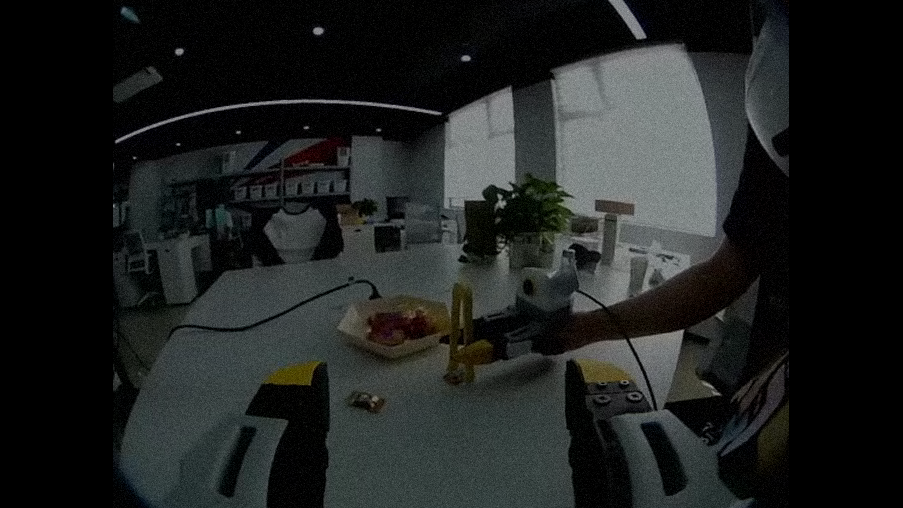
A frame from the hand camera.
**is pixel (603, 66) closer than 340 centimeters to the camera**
yes

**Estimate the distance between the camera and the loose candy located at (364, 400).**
25.5 centimeters

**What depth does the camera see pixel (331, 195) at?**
437.5 centimeters

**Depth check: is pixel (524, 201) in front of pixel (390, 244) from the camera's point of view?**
yes

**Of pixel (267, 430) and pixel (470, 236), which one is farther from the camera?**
pixel (470, 236)

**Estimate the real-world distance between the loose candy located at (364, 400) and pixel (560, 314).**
27.1 centimeters

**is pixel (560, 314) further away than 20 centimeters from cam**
yes

